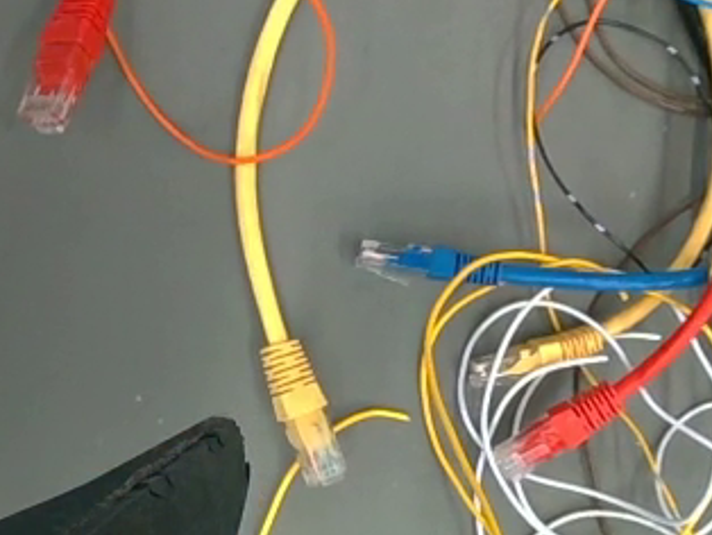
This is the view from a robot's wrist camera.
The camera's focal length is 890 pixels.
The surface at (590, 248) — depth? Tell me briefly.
From where the picture was taken, the surface at (590, 248) is about 29.5 centimetres away.
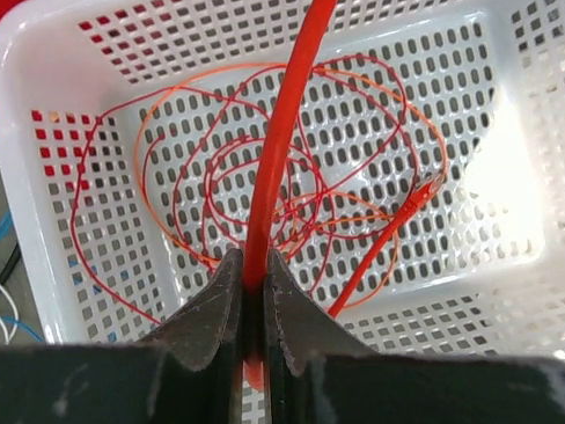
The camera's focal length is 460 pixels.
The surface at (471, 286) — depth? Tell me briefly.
From where the picture was taken, the surface at (471, 286) is about 33.0 centimetres away.
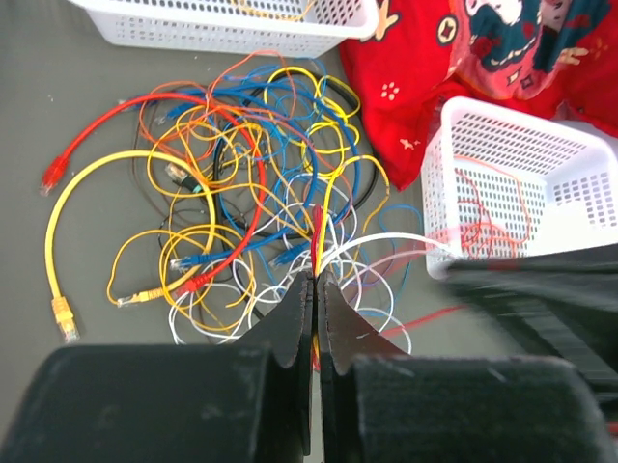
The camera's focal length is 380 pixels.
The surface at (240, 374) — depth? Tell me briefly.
From where the picture was taken, the surface at (240, 374) is about 3.3 centimetres away.
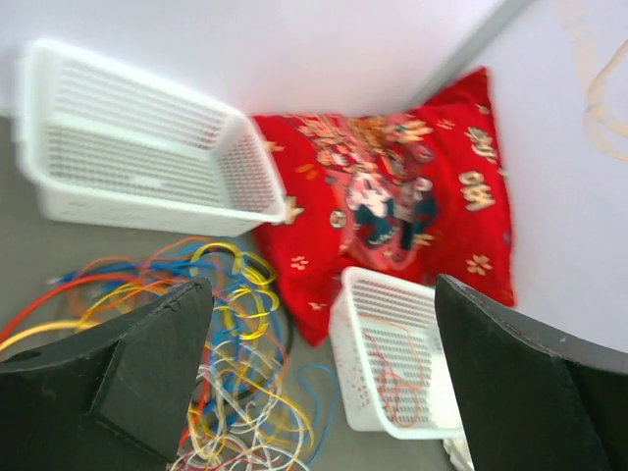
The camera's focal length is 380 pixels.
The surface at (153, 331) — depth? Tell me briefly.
From where the picture was taken, the surface at (153, 331) is about 9.9 centimetres away.
